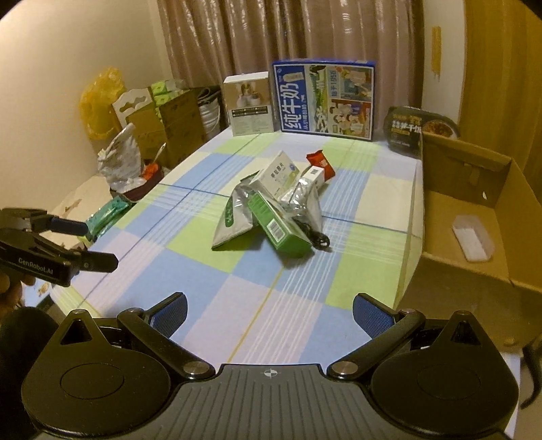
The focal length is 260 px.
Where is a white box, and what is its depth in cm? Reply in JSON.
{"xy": [280, 173], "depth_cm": 46.1}
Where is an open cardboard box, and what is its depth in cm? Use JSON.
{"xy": [474, 216], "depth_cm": 37.5}
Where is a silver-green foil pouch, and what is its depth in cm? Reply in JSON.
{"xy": [233, 216], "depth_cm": 42.0}
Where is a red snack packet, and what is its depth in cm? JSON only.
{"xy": [320, 162], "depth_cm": 50.1}
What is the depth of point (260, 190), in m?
0.431
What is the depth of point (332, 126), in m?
0.645
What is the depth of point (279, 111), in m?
0.674
